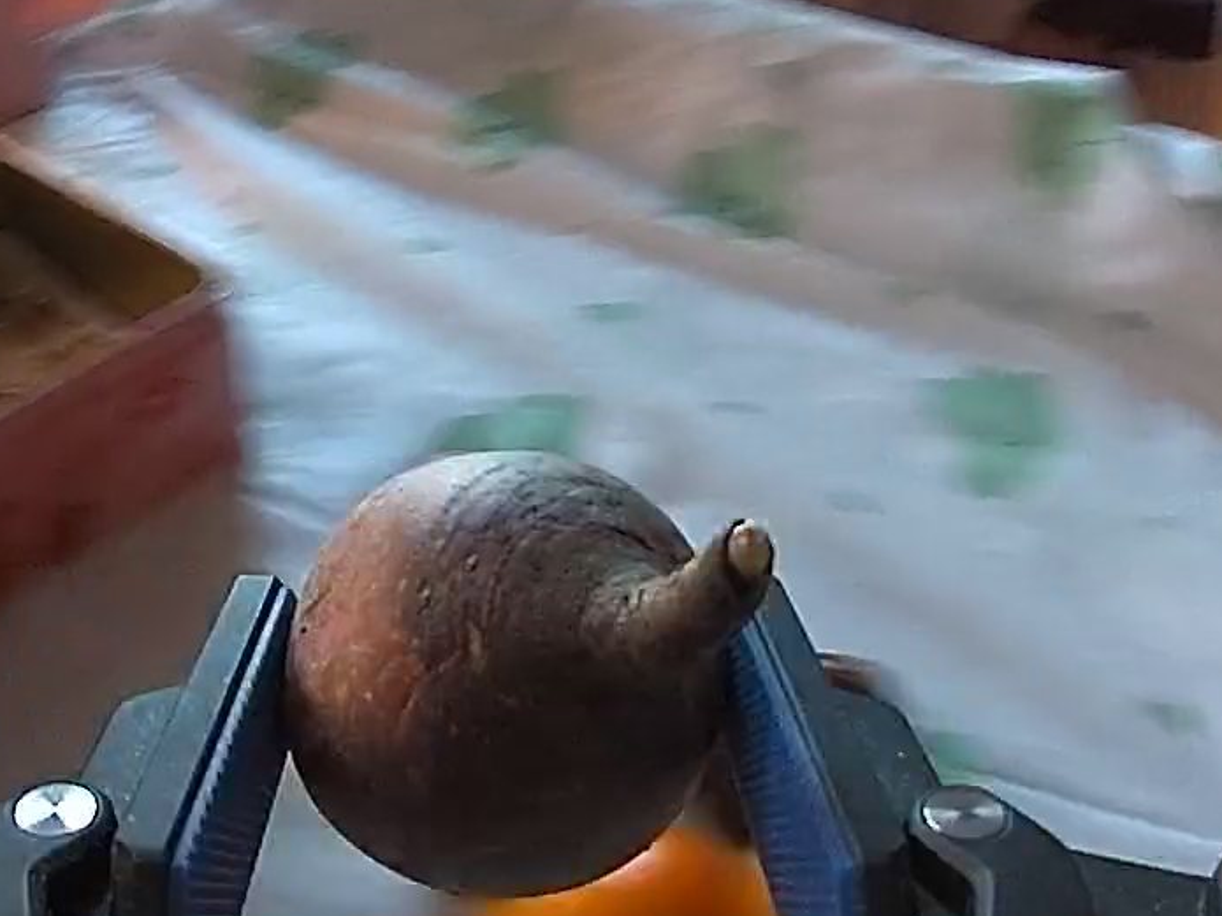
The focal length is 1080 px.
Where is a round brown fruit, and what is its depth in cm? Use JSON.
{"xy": [487, 695], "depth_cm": 9.2}
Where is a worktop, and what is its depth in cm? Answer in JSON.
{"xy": [663, 238], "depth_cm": 36.7}
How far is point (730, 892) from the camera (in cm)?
15.2
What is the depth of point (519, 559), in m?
0.100
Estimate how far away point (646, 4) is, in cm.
42.3
